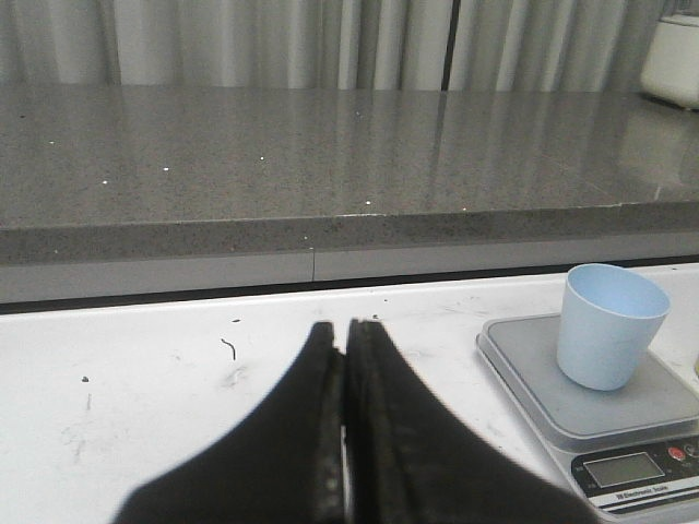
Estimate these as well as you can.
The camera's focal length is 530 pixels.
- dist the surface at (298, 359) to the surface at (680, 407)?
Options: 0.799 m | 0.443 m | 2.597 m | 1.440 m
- 0.443 m
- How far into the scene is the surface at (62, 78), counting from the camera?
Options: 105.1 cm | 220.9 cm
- 105.1 cm
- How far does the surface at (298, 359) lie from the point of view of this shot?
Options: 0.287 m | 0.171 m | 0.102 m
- 0.102 m
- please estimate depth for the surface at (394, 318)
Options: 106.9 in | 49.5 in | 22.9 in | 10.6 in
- 22.9 in
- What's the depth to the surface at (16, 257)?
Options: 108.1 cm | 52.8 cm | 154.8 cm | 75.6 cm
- 52.8 cm
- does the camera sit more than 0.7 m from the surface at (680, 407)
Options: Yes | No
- No
